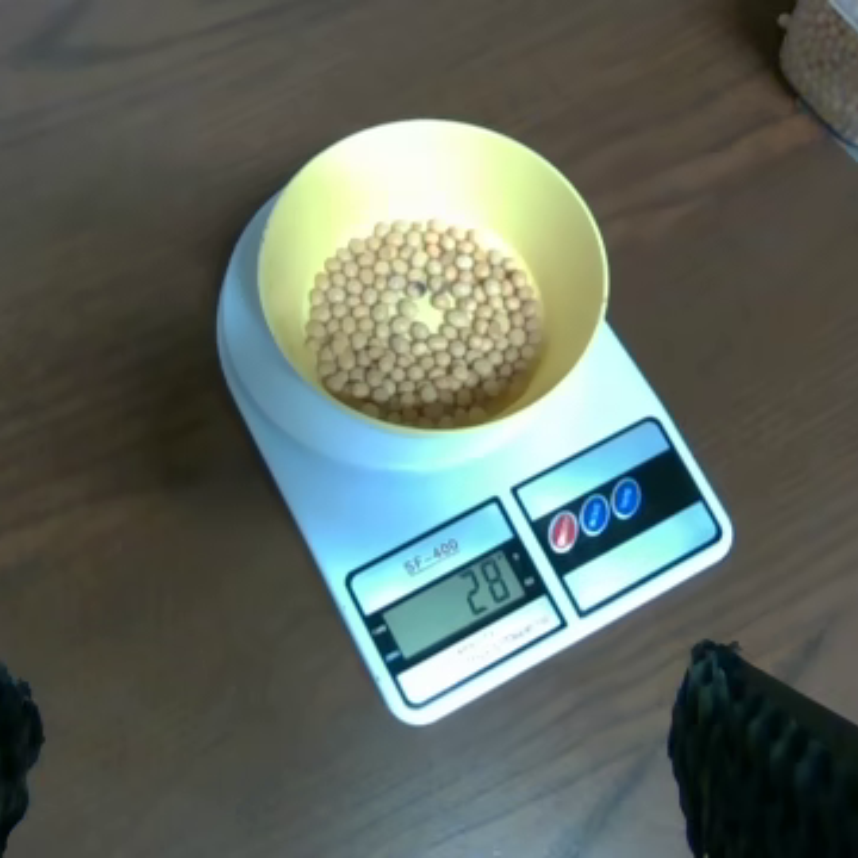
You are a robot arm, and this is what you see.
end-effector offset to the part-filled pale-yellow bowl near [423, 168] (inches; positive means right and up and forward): [+1.0, +1.3, +9.3]
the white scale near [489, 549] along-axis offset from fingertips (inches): 6.9
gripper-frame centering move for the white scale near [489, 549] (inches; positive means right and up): [+2.0, -3.9]
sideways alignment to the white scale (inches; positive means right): +2.0
